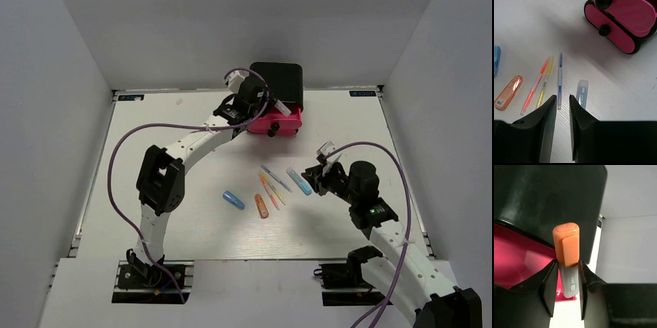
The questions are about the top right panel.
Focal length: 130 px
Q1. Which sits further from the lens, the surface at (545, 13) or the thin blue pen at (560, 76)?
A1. The surface at (545, 13)

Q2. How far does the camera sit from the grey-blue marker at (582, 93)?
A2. 31.3 cm

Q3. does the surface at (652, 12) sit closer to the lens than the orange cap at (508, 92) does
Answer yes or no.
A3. Yes

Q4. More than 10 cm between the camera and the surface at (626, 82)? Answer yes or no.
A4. Yes

